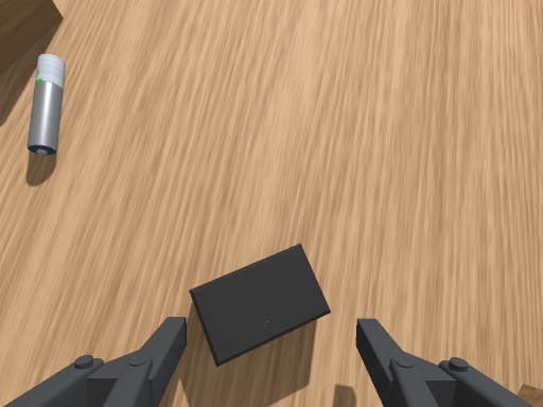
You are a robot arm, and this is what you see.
viewer distance to the battery at x=47, y=105: 14.0 cm
the spot at x=347, y=84 depth value: 17.1 cm
distance camera to the block at x=258, y=303: 11.8 cm
sensor-to-spot at x=195, y=262 distance: 14.0 cm
distance from camera to the spot at x=489, y=343: 14.5 cm
distance between the battery at x=47, y=105 and the spot at x=167, y=88: 5.1 cm
camera range to the spot at x=167, y=88: 15.9 cm
the spot at x=532, y=313 depth from viewpoint: 15.1 cm
